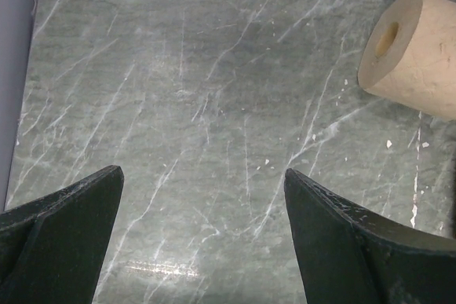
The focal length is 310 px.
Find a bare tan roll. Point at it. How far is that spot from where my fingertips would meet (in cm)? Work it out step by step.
Where the fingertips would meet: pixel (217, 176), depth ≈ 14.9 cm
Bare tan roll: pixel (414, 64), depth ≈ 30.1 cm
Forward = object depth − fingertip depth = 30.1 − 14.9 = 15.2 cm
Right of the fingertips ≈ 19.6 cm
Down from the fingertips ≈ -9.1 cm
Distance = √(forward² + right² + down²) = √(15.2² + 19.6² + (-9.1)²) = 26.4 cm
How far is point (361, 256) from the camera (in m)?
0.07
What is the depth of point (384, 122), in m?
0.39
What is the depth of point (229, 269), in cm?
37.3
